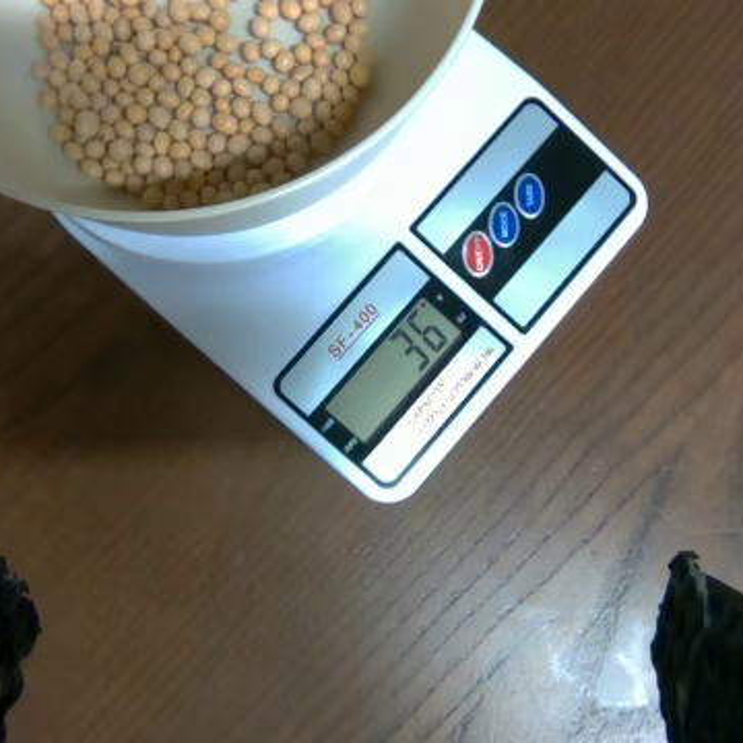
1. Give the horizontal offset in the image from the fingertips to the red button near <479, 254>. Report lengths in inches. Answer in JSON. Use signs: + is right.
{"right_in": 1.8}
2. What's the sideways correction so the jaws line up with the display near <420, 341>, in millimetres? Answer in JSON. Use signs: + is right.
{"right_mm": 25}
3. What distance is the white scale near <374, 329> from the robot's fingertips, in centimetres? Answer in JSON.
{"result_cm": 15.0}
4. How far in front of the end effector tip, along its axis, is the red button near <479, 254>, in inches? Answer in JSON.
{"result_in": 6.5}
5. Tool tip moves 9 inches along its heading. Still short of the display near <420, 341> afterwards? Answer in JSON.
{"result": false}
